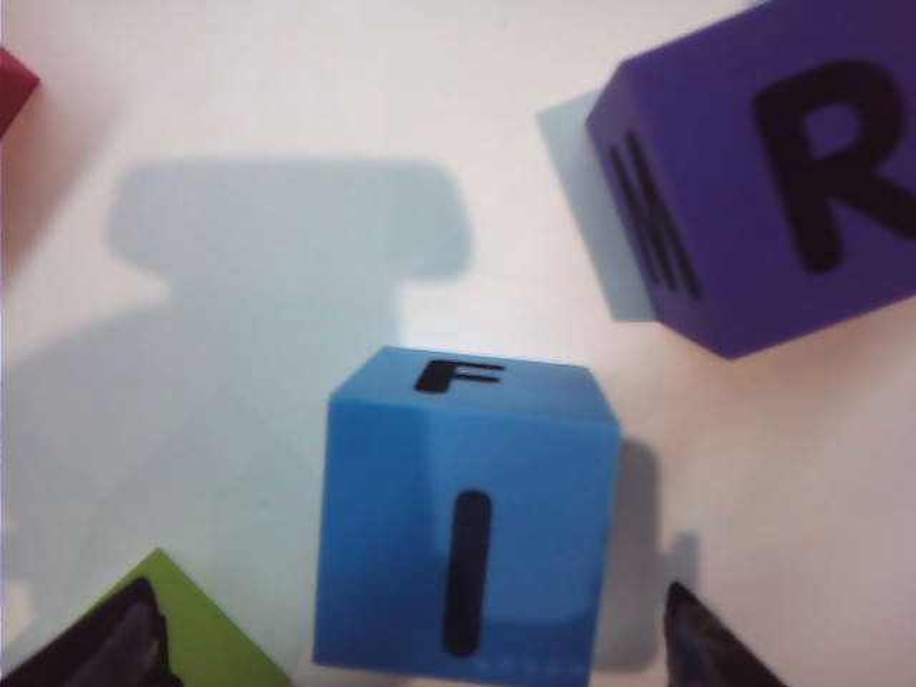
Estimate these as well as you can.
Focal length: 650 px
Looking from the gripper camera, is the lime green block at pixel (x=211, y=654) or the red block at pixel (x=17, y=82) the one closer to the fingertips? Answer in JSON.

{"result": "lime green block"}

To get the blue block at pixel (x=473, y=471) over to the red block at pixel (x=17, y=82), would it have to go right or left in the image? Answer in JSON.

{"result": "left"}

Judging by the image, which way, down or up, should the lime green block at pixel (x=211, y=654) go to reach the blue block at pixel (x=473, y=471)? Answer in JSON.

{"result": "up"}

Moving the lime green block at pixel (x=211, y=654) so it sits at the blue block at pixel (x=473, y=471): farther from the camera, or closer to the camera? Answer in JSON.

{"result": "closer"}

